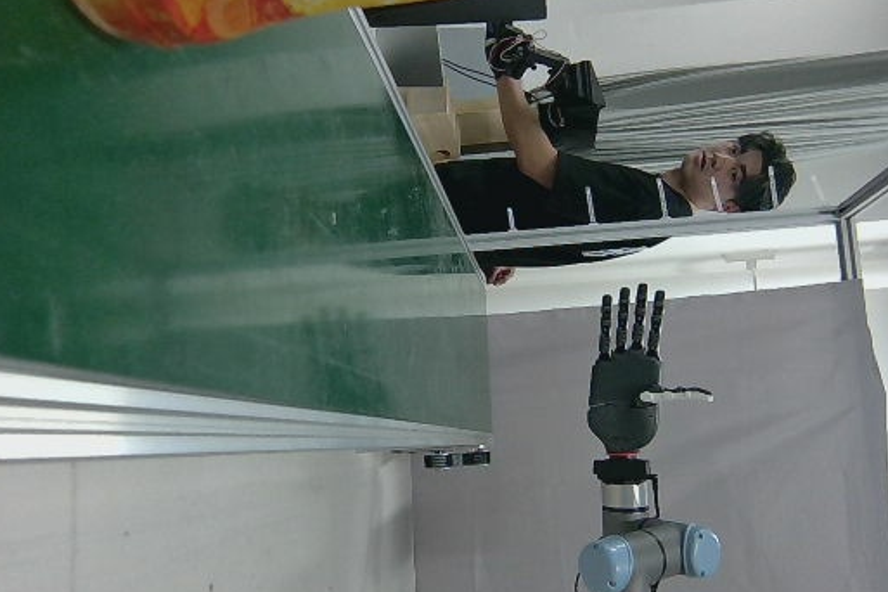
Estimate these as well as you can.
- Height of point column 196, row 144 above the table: 0.0 centimeters
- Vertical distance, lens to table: 10.6 centimeters
